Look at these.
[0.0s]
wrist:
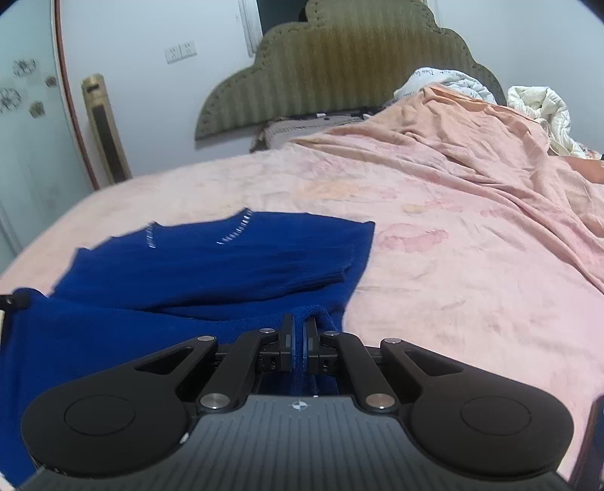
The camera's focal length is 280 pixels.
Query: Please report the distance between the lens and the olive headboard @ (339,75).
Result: Close to 51.7 in.
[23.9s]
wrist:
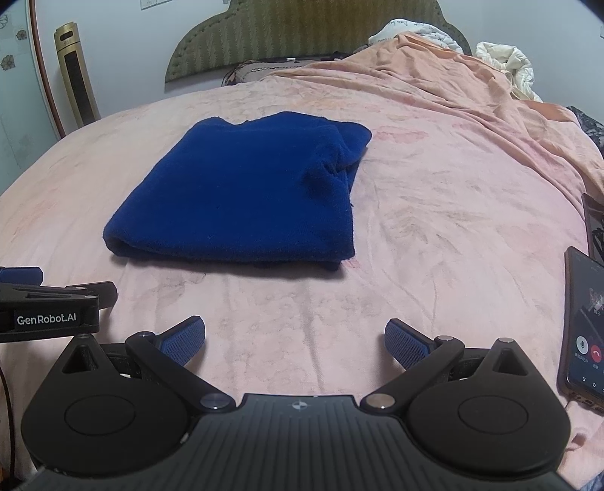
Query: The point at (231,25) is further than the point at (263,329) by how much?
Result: I'd say 36.3 in.
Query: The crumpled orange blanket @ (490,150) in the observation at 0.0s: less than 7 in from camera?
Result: No
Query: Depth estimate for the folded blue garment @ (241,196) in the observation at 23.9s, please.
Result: Close to 8.6 in.
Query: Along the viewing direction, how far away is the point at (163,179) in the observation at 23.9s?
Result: The point at (163,179) in the observation at 23.9s sits about 9.4 in away.
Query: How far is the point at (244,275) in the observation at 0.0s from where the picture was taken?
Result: 10.8 in or so.
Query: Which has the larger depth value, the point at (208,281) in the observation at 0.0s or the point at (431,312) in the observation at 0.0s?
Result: I'd go with the point at (208,281) in the observation at 0.0s.
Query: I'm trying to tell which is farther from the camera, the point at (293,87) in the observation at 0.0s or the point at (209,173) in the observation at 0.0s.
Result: It would be the point at (293,87) in the observation at 0.0s.
